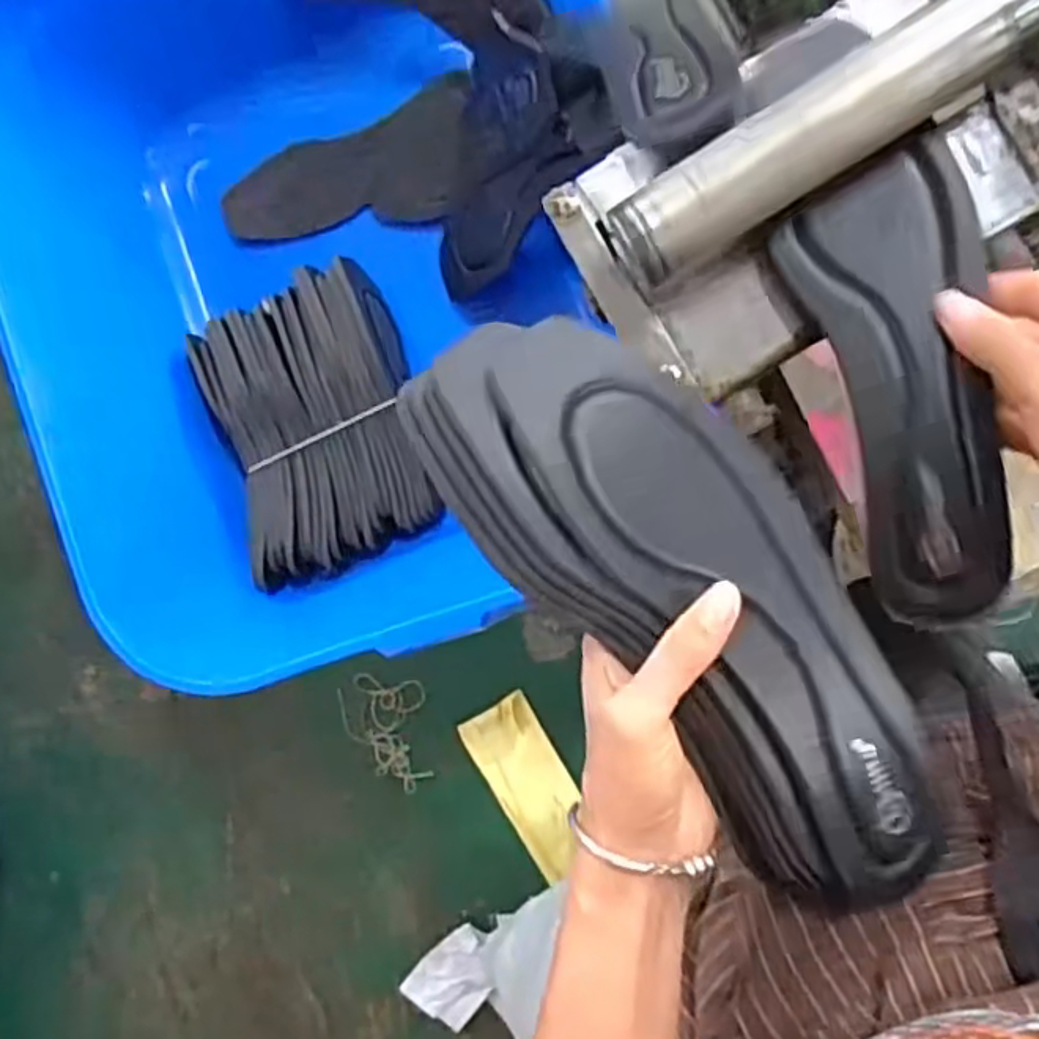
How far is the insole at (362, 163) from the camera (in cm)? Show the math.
Edge pixels: (221, 211), (468, 96)
Physical span ≈ 24.2 cm
Span in the image = √((468 − 221)² + (211 − 96)²) = 272 px
Focal length ≈ 920 px
Depth = focal length × physical span ÷ span in the image = 920 × 24.2 ÷ 272 = 81.9 cm
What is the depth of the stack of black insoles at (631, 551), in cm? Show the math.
Edge pixels: (476, 328), (932, 867)
Physical span ≈ 26.3 cm
Span in the image = √((932 − 476)² + (867 − 328)²) = 706 px
Depth = focal length × physical span ÷ span in the image = 920 × 26.3 ÷ 706 = 34.3 cm
